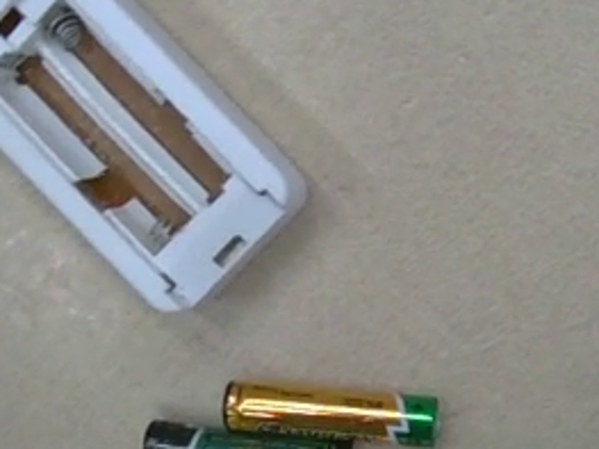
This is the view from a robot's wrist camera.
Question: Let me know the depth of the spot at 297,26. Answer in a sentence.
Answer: I'd say 199 mm.

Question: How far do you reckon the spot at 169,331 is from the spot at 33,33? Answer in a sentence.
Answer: I get 63 mm.

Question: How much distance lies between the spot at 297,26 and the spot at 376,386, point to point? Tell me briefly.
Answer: roughly 73 mm

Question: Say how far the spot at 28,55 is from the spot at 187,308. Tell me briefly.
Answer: Roughly 57 mm.

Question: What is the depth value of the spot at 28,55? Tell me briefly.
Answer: About 192 mm.

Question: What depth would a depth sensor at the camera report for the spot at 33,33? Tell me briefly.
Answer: Estimated at 191 mm.

